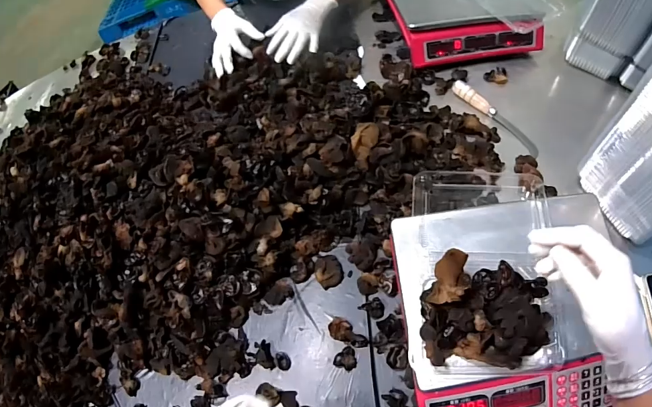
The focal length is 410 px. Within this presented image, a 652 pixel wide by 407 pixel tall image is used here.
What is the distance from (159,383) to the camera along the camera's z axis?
0.58 meters

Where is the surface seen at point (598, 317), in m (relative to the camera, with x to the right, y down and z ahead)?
(0.207, 0.085, 0.258)

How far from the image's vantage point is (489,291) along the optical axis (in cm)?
41.8

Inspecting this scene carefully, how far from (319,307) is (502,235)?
0.915 ft

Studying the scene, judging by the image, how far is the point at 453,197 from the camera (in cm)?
62.0

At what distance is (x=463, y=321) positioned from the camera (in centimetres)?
41.7

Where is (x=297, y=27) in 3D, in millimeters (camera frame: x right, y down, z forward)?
(-75, -369, 818)

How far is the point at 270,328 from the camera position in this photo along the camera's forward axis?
0.59 m

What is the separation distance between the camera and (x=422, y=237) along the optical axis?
0.49m

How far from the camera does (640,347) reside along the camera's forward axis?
0.786 ft

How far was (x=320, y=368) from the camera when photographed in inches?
21.53

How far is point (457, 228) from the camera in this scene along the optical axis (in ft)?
1.64

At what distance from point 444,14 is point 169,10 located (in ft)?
7.57

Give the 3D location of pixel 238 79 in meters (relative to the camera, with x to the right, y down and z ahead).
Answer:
(-0.183, -0.249, 0.796)
